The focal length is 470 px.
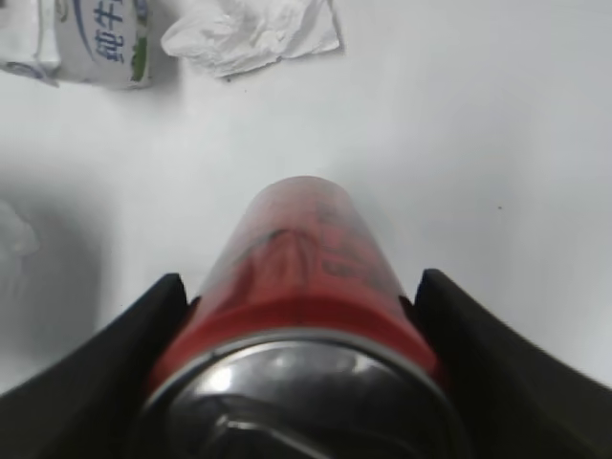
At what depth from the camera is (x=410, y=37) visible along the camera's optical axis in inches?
11.93

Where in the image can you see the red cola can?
[296,268]

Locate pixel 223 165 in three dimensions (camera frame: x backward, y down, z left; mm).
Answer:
(-322, -32, 58)

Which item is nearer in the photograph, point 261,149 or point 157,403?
point 157,403

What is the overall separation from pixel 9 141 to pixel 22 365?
0.167 metres

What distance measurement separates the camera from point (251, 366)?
2.74 inches

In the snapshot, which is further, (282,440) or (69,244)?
(69,244)

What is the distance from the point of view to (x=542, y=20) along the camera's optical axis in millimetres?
300

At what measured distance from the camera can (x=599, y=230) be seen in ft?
1.071

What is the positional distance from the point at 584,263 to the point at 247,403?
0.330m

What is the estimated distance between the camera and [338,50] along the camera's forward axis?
30.5 centimetres

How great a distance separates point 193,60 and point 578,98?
24.7cm

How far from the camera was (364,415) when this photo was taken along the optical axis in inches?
2.79

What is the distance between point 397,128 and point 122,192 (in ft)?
0.634

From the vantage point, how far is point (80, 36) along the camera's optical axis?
0.227 m

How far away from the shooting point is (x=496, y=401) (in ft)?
0.249

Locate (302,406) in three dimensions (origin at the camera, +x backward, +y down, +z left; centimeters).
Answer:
(-7.0, 2.9, 0.1)
